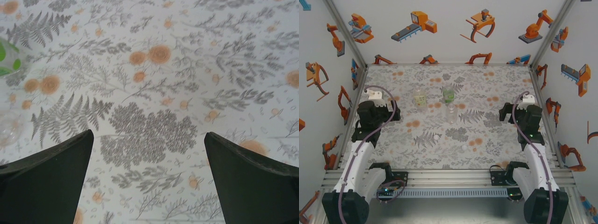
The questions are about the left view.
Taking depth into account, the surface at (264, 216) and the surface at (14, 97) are 0.425 m apart.
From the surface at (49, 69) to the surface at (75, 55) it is 0.060 m.
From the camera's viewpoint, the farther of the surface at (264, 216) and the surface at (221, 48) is the surface at (221, 48).
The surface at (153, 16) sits 0.358 m from the camera.
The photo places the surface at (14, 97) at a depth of 0.355 m.
